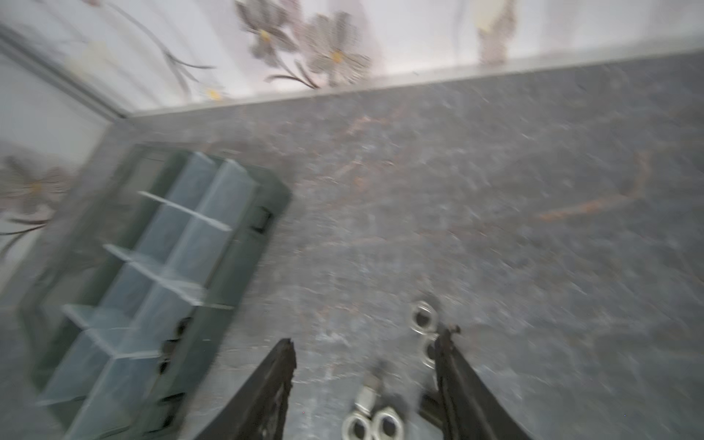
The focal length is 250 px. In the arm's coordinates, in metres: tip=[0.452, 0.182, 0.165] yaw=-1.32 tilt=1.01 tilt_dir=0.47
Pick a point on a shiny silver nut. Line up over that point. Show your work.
Shiny silver nut: pixel (387, 424)
Spot straight below the gripper: (413, 359)
Offset right in the image ≈ -0.027 m
Offset up in the image ≈ -0.045 m
Image right, in the arm's axes = (cos(yaw), sin(yaw)) = (cos(-1.32), sin(-1.32)) = (0.248, -0.969)
Image up, in the arm's axes = (-sin(yaw), cos(yaw)) = (0.969, 0.248)
Move = offset right × image right + offset up × image up = -0.027 × (0.248, -0.969) + (-0.045) × (0.969, 0.248) = (-0.050, 0.015) m
New position = tip + move = (0.452, 0.182) + (-0.050, 0.015) = (0.402, 0.197) m
Length of the move = √((-0.050)² + 0.015²) = 0.052 m
Lined up to begin with (within 0.02 m)? 0.052 ≥ 0.02, so no
